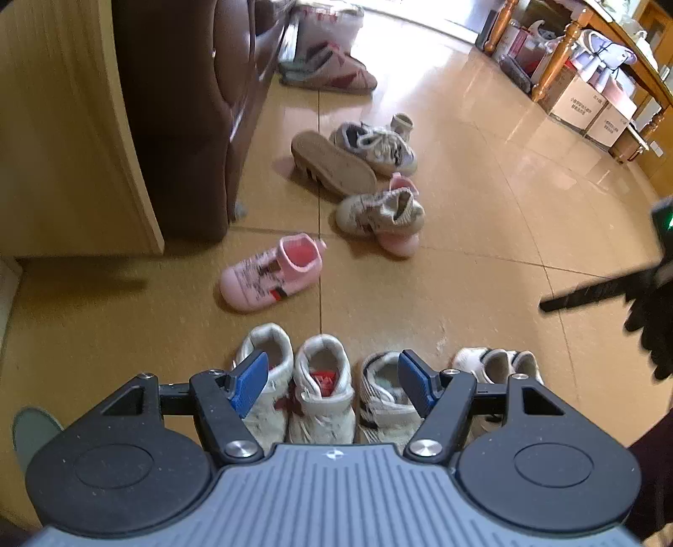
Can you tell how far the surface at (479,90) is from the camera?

40.1 in.

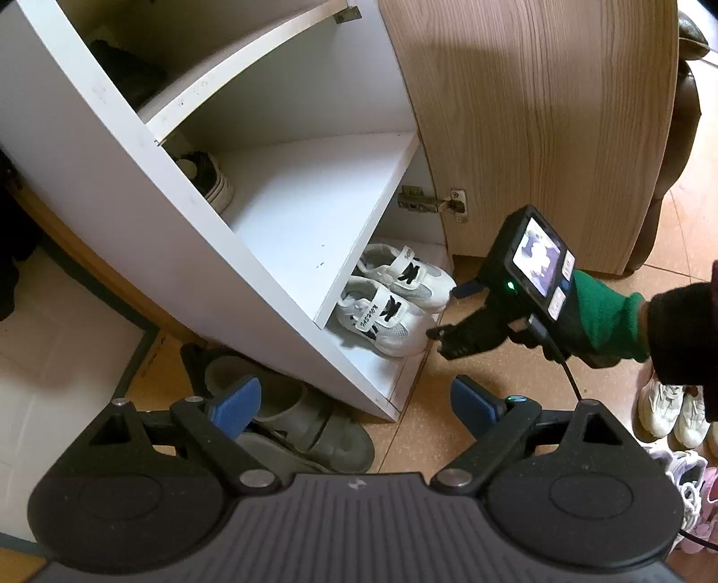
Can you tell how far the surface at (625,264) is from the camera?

14.6 in.

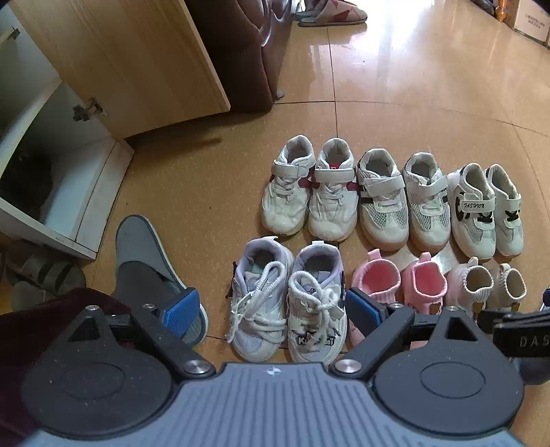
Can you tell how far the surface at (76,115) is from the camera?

15.8 in.

